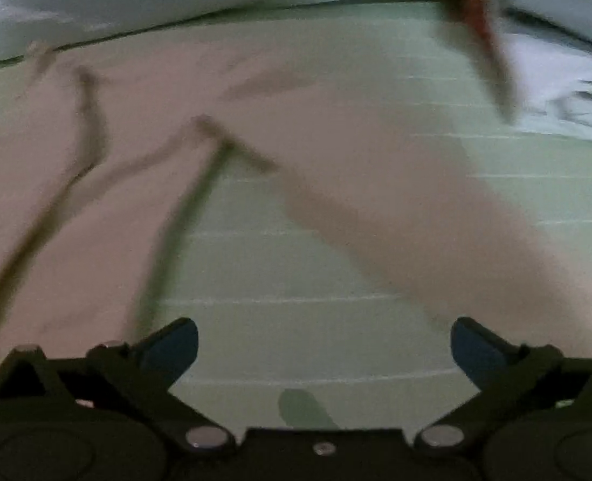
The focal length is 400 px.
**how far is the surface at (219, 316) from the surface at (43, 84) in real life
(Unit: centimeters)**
Estimated: 33 cm.

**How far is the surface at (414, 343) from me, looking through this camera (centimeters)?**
The depth is 20 cm.

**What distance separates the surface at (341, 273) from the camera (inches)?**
I'd estimate 9 in.

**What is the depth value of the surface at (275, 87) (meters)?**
I'd say 0.35 m.

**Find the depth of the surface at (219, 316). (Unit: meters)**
The camera is 0.22 m from the surface at (219, 316).

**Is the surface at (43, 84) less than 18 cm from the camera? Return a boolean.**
False

